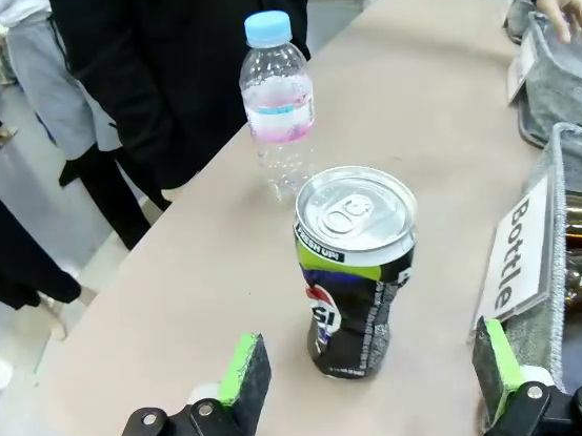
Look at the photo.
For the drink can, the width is 49 mm.
